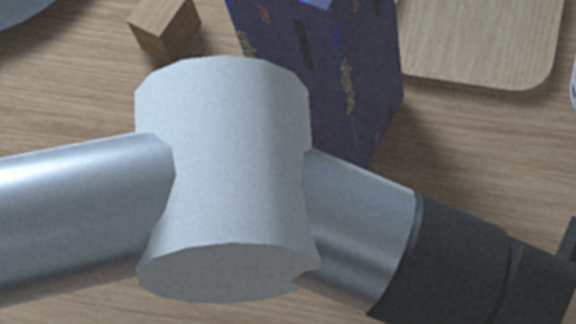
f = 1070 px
Operator: Which one is more distant from the lens: the spot at pixel 326,25 or the spot at pixel 99,128?
Robot: the spot at pixel 99,128
Operator: Which one is more distant from the lens: the spot at pixel 240,27 or the spot at pixel 179,162?
Robot: the spot at pixel 240,27
Operator: How far away from the viewer does the spot at pixel 231,78 sit? Roughly is fine. Write numbers in words.
Robot: sixteen inches
Operator: In the actual world, the spot at pixel 231,197 is how far from the spot at pixel 179,162? Roughly is fine. Write numbers in words.
Robot: one inch
